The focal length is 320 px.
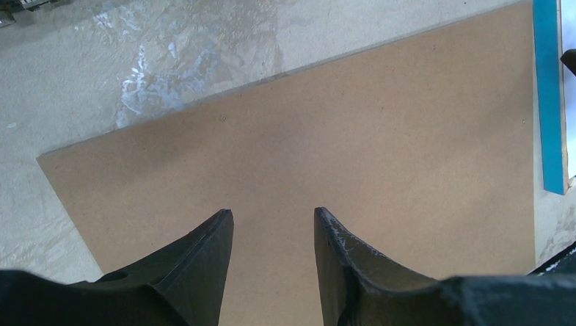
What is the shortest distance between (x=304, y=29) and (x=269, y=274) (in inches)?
7.54

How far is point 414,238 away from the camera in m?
0.302

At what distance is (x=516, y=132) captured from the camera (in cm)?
31.2

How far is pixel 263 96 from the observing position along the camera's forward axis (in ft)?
0.722

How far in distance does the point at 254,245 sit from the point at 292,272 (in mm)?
44

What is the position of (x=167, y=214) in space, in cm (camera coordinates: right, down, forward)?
(-8.4, 3.6, 22.0)

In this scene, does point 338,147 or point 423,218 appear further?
point 423,218

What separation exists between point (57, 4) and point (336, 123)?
18.9cm

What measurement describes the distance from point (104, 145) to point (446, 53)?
0.268 metres

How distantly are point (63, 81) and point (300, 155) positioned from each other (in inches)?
6.21

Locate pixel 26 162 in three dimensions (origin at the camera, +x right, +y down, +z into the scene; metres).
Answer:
(-0.155, 0.000, 0.186)

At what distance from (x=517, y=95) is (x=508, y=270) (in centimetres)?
20.5

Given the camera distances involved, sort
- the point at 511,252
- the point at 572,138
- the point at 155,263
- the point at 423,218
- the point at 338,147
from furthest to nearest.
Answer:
the point at 511,252
the point at 572,138
the point at 423,218
the point at 338,147
the point at 155,263

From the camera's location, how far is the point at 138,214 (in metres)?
0.213

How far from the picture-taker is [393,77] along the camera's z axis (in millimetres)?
251

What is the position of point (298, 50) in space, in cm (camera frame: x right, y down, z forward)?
(0.7, -8.0, 22.3)

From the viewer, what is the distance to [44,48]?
0.579 feet

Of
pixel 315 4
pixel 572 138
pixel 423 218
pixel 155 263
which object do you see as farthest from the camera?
pixel 572 138

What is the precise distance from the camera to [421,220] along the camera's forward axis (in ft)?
0.979

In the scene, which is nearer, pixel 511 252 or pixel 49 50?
pixel 49 50

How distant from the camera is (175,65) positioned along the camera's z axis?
0.657ft

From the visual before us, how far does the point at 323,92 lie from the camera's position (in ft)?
0.768
